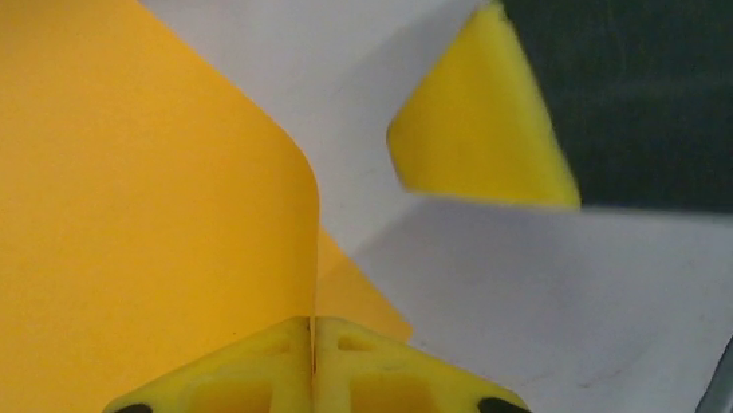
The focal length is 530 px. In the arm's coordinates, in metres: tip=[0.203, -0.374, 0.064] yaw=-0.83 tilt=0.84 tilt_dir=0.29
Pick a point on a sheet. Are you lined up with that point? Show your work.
Sheet: pixel (79, 165)
Spot straight below the gripper: (235, 334)
Offset right in the picture ≈ -0.041 m
Offset up in the picture ≈ 0.040 m
Picture right, in the arm's axes = (cos(yaw), sin(yaw)) = (cos(-0.83), sin(-0.83)) = (0.675, -0.738)
Picture up, in the arm's axes = (-sin(yaw), cos(yaw)) = (0.738, 0.675)
Move = offset right · picture right + offset up · picture up = -0.041 · (0.675, -0.738) + 0.040 · (0.738, 0.675) = (0.002, 0.057) m
Target = tip + move = (0.203, -0.374) + (0.002, 0.057) = (0.205, -0.317) m
Length of the move = √(0.002² + 0.057²) = 0.057 m
Lined up (within 0.02 m)? 0.057 ≥ 0.02, so no
